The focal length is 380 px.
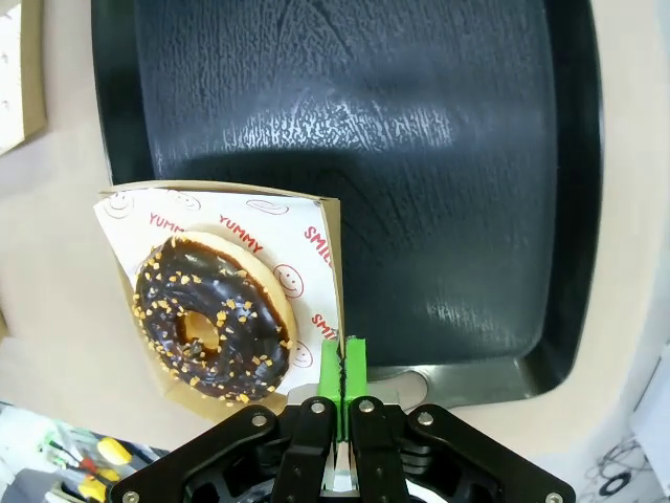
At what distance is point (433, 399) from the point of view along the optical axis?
242 millimetres

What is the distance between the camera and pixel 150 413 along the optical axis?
0.323m

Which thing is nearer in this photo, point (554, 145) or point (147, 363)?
point (554, 145)

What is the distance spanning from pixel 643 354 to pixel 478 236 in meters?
1.584

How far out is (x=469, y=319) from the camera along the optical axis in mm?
237

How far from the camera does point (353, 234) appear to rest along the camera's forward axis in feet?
0.735

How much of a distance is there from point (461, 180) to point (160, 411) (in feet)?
1.074

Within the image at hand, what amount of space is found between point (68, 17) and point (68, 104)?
71 mm

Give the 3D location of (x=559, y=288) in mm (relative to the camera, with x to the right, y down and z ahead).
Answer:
(143, 18, 214)

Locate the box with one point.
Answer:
(335, 253)

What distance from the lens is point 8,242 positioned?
0.273m

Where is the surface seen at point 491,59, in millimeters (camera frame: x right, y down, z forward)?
(86, -111, 177)

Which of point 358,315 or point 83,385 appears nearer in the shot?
point 358,315

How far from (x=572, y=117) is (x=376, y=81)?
0.371 feet

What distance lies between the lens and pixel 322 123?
0.202 m

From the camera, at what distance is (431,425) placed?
94 millimetres

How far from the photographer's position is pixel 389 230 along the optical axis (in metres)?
0.221

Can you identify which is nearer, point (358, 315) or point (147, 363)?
point (358, 315)
